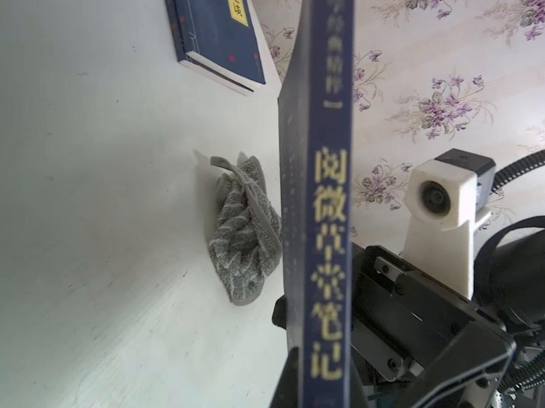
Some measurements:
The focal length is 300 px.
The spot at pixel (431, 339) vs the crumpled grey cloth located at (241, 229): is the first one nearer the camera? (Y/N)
Y
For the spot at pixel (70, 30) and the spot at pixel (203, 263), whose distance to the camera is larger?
The spot at pixel (203, 263)
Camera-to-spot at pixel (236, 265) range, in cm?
30.1 centimetres
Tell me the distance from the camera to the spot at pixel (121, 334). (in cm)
22.3 centimetres
